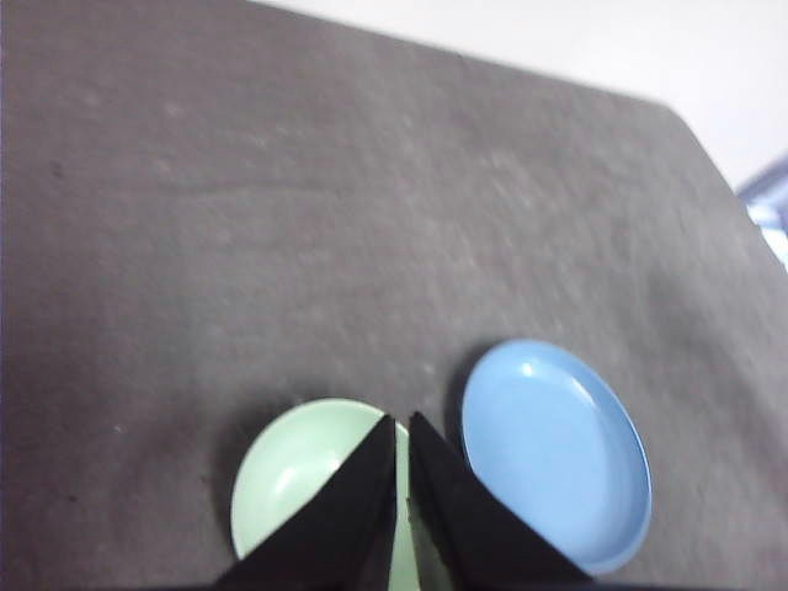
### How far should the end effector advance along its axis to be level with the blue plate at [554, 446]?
Estimated 12.8 in.

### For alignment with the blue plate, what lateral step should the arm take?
Estimate: 5.4 in to the right.

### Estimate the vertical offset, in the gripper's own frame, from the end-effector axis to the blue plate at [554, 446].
You'd move 9.3 in down.

